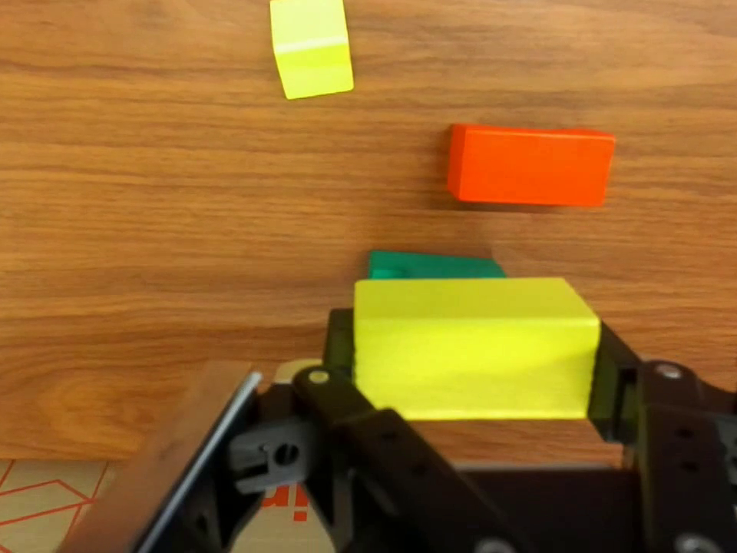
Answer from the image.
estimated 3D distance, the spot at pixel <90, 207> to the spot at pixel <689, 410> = 244 millimetres.
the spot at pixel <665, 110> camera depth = 247 millimetres.
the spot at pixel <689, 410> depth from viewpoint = 104 millimetres.
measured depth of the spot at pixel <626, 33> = 236 millimetres.
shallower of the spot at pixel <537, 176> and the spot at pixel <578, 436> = The spot at pixel <537, 176>.
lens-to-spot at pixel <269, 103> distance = 242 millimetres.
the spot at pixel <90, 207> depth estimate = 254 millimetres.
